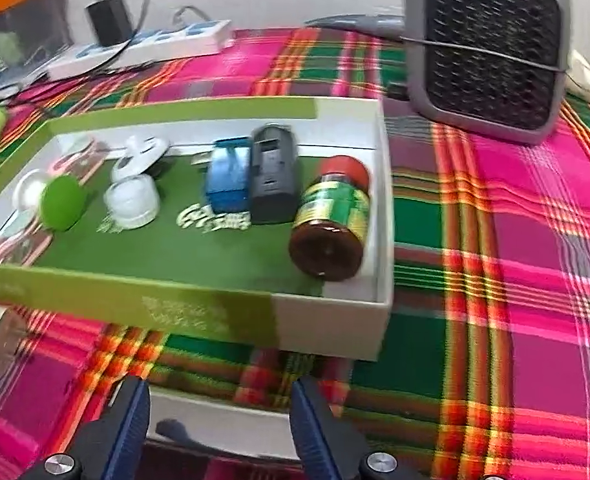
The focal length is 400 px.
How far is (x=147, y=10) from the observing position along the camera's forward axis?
0.60m

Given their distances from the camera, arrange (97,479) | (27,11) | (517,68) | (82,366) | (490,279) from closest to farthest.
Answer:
(97,479) < (82,366) < (490,279) < (517,68) < (27,11)

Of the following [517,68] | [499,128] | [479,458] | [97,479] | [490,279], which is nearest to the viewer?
[97,479]

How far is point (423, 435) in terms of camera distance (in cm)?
12.2

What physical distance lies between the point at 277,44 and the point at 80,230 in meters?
0.33

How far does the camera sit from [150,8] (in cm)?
59.5

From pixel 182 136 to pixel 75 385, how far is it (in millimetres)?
173

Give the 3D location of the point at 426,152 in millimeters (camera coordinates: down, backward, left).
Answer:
(-56, -242, -86)

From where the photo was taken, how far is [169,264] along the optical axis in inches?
7.19

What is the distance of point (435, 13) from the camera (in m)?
0.21

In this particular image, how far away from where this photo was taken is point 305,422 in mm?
93

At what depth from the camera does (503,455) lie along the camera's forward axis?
113 mm

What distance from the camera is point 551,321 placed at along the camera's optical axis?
5.93 inches

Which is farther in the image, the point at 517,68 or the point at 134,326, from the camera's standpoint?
the point at 517,68

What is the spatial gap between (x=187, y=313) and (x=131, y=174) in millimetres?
113

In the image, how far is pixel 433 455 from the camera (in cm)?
11.6

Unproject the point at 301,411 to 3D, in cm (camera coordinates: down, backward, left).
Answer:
(4.4, -9.8, -0.3)

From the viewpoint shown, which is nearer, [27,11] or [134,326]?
[134,326]

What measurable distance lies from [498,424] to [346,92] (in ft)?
0.83

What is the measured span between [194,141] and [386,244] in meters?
0.16

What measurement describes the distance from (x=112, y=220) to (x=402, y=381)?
0.567 ft

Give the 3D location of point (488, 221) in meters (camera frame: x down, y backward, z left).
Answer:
(-0.012, -0.195, -0.104)

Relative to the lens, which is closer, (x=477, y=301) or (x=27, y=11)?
(x=477, y=301)
